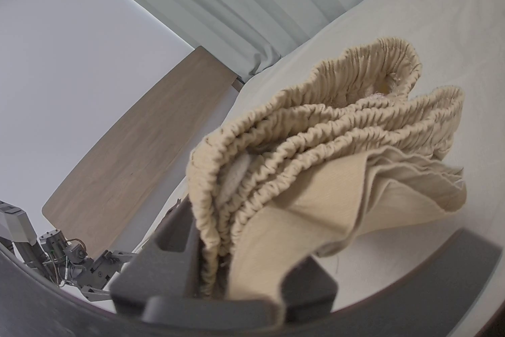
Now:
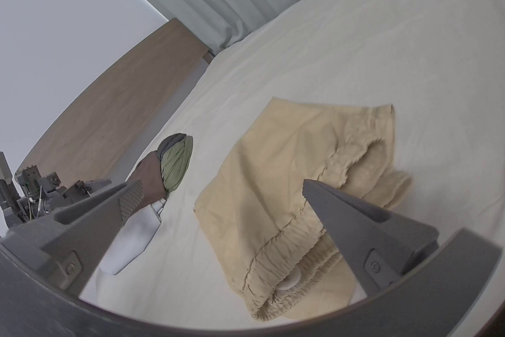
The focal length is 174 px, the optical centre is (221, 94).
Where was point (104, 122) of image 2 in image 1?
[133, 159]
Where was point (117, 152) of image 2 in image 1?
[146, 190]
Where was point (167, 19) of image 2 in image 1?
[192, 47]
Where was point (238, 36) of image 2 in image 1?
[267, 61]
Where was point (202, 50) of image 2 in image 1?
[231, 78]
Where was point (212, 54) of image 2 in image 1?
[242, 81]
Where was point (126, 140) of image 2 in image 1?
[155, 177]
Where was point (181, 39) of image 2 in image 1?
[208, 68]
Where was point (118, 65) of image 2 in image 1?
[145, 99]
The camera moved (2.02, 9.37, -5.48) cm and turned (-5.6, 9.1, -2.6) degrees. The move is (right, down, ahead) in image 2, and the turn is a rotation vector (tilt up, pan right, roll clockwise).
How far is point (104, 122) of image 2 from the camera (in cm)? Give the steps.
Same point in image 1: (133, 159)
Lens distortion: too large to triangulate
Depth ≈ 84.4 cm
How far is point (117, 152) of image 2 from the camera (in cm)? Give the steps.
Same point in image 1: (146, 190)
Lens distortion: too large to triangulate
Depth ≈ 83.2 cm
